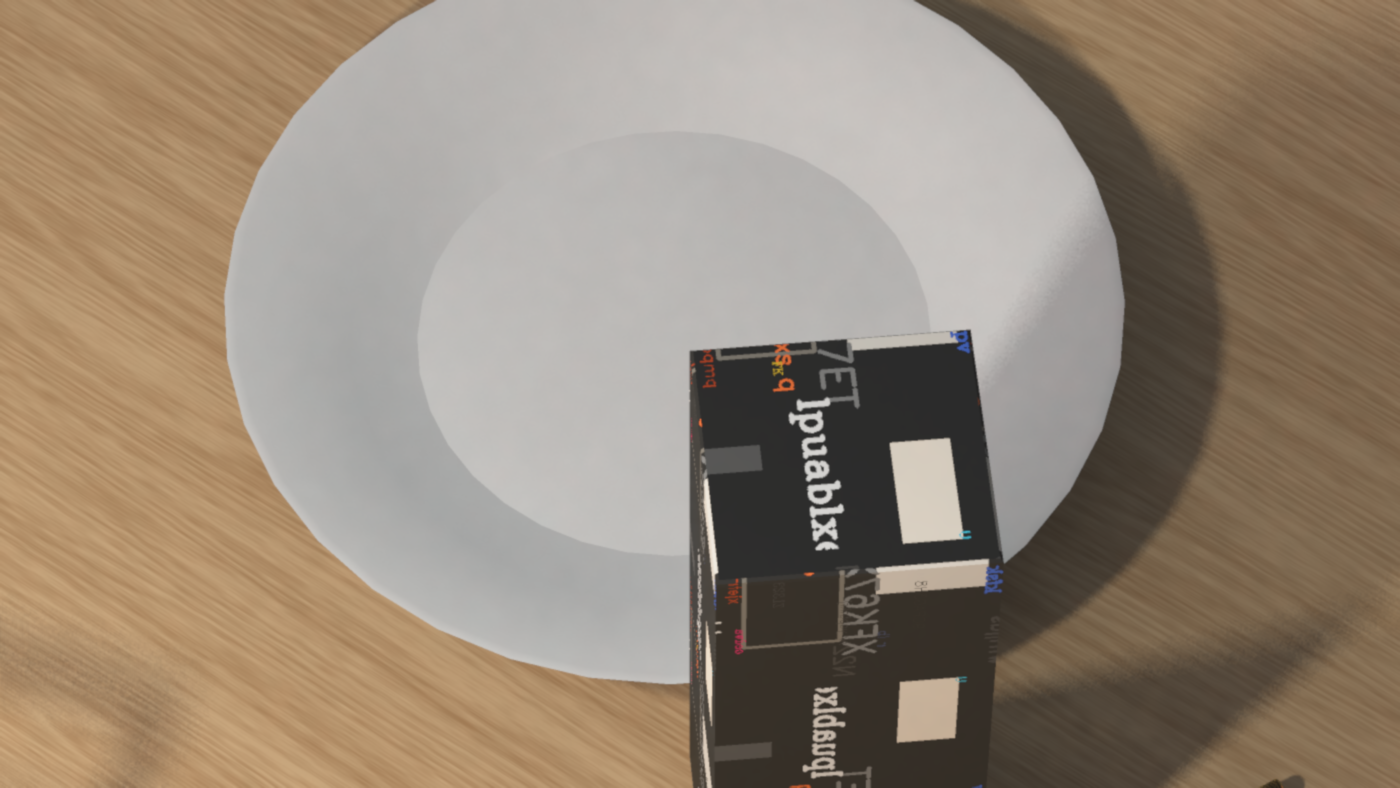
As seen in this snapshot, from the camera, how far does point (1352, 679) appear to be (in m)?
1.76

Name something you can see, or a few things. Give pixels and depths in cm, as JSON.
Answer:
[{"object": "plate", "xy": [615, 234], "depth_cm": 183.8}]

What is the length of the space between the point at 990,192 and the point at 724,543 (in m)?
0.32

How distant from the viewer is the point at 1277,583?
1.78m

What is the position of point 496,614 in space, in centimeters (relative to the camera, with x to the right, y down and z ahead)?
(-5.7, 6.1, 174.7)

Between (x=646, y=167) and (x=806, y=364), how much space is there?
287 millimetres

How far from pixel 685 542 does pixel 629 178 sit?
0.420 feet

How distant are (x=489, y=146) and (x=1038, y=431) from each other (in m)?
0.19

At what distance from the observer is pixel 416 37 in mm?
1855

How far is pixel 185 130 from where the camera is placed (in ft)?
6.12

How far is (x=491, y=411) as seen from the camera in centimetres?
180.4

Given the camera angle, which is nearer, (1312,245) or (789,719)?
(789,719)

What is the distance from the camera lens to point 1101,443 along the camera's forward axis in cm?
180.3

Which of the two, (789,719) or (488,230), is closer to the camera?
(789,719)

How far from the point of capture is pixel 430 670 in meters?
1.76

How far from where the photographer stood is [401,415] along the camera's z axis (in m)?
1.80

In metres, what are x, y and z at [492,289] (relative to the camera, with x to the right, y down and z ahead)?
(-0.060, -0.030, 1.827)
